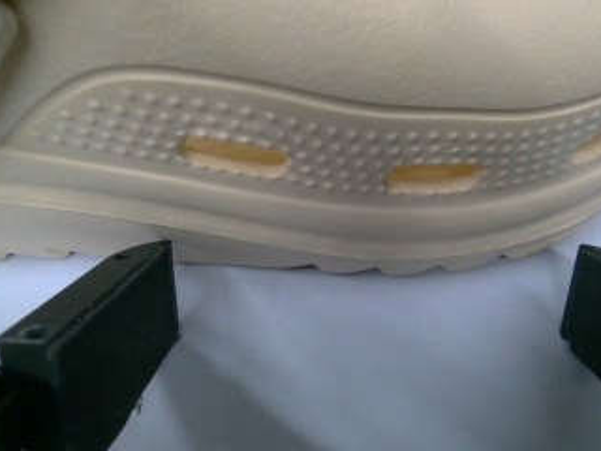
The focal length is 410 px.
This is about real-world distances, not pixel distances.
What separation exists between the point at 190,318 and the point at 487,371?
0.268 feet

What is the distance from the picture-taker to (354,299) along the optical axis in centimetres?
11.7

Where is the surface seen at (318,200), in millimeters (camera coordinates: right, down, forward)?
(4, -5, 89)

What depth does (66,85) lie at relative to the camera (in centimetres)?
6.9

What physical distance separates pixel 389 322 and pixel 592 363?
0.05m

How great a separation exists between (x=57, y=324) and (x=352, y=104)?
0.06 m

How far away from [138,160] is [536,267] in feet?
0.37

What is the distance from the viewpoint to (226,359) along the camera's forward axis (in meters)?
0.11

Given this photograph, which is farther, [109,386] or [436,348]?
[436,348]

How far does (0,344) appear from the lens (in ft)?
0.18

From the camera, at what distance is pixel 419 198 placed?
0.09 metres

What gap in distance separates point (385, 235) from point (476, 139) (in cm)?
3.1

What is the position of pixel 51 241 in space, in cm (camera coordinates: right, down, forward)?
(-6.5, 0.4, 11.1)

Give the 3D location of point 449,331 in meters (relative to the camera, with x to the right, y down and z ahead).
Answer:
(0.042, 0.030, 0.112)

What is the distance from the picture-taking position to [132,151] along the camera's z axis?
0.261 feet

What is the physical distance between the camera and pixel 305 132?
7.2 centimetres

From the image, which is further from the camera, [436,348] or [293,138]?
[436,348]

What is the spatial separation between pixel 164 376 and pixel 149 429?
0.042 ft

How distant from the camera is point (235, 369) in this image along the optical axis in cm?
11.2

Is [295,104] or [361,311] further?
[361,311]

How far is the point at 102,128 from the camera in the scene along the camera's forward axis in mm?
75
